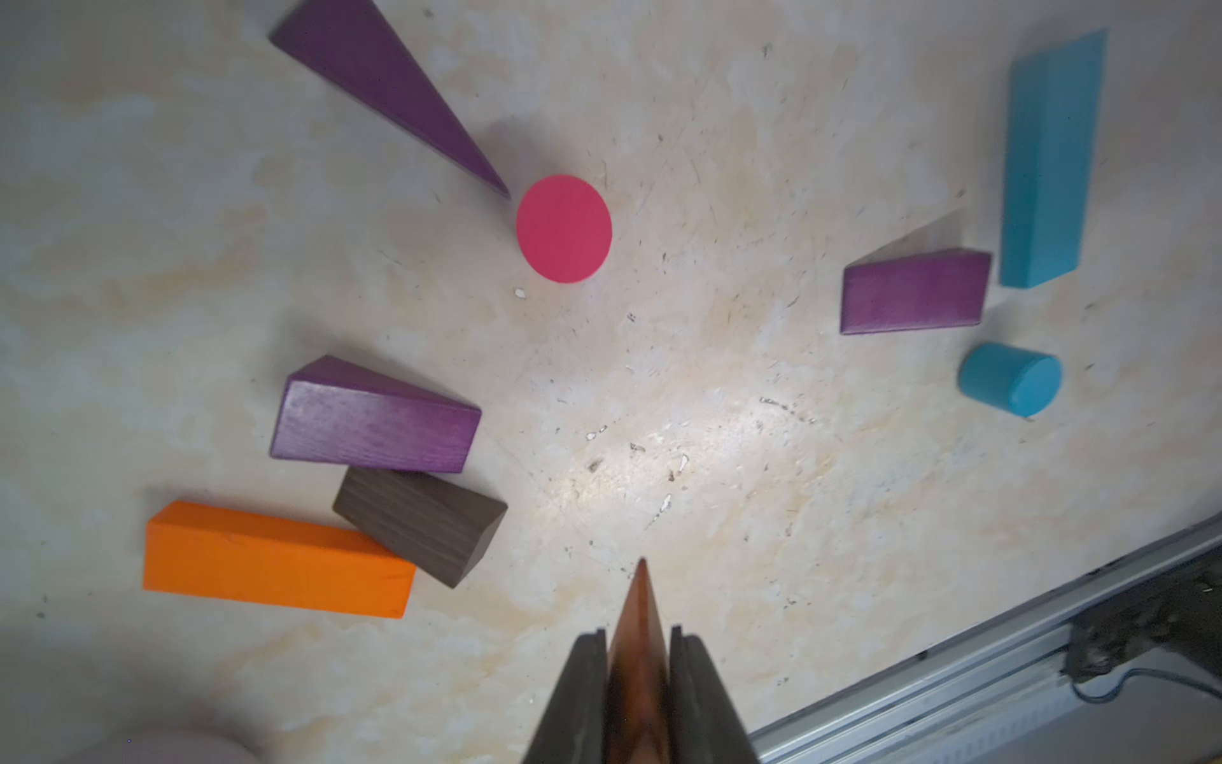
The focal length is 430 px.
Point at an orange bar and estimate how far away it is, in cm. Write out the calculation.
Pixel: (214, 552)
Edge pixels: (274, 604), (284, 519)
Size in the image = √((284 − 274)² + (604 − 519)²) = 86 px
True size ≈ 3.2 cm
Distance = focal length × true size ÷ size in the image = 430 × 3.2 ÷ 86 = 16.0 cm
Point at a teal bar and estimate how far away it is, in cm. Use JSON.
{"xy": [1054, 77], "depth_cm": 16.9}
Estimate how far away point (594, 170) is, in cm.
15.6
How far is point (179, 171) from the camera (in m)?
0.13
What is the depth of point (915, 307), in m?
0.19
